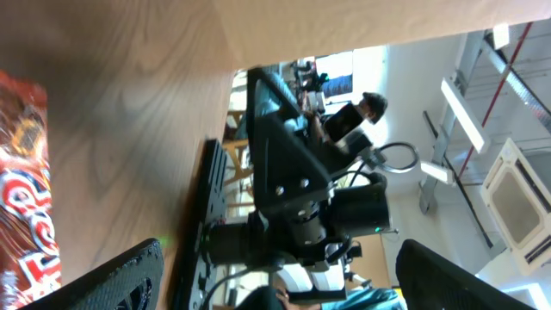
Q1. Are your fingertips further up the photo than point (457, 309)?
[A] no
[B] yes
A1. [B] yes

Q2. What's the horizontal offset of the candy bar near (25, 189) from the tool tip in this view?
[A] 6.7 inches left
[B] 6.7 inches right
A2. [A] 6.7 inches left

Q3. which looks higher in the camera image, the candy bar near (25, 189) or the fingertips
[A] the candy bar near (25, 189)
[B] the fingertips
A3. [A] the candy bar near (25, 189)

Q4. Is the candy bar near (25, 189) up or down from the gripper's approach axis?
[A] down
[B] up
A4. [A] down

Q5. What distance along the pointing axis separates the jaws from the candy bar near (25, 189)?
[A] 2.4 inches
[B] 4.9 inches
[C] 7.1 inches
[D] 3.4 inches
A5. [D] 3.4 inches

